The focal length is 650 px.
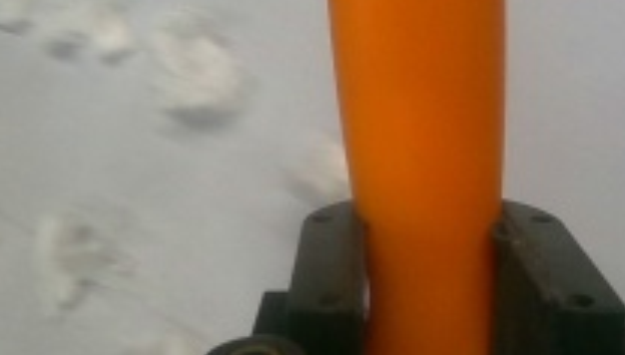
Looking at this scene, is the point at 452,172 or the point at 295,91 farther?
the point at 295,91

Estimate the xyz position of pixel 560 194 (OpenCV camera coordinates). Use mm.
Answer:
(78, 5, 198)

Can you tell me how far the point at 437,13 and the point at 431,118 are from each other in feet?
0.04

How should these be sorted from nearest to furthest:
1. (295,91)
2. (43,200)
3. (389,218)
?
1. (389,218)
2. (295,91)
3. (43,200)

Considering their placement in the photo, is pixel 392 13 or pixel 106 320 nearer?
pixel 392 13

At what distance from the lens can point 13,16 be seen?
0.34 meters

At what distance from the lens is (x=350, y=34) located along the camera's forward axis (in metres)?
0.09

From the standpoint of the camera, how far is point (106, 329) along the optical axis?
0.24 metres

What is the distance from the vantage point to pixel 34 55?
0.33 meters

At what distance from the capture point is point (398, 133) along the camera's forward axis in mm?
90

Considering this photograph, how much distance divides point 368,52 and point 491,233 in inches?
1.29

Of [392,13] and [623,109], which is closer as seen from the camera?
[392,13]

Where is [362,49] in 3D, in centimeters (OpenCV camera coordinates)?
(0.7, -1.7, 8.9)

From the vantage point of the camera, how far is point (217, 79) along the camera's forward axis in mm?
272

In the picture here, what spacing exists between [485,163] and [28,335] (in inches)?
8.69

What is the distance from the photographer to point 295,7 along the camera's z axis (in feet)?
0.89

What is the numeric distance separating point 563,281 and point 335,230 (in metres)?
0.03

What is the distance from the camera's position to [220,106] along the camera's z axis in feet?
0.87

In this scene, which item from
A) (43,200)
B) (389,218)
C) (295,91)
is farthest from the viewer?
(43,200)

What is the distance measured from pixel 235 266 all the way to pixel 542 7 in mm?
141

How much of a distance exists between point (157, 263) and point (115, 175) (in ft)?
0.15

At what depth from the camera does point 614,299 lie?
0.07m

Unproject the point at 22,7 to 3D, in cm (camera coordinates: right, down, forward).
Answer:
(-14.1, -8.3, 33.9)
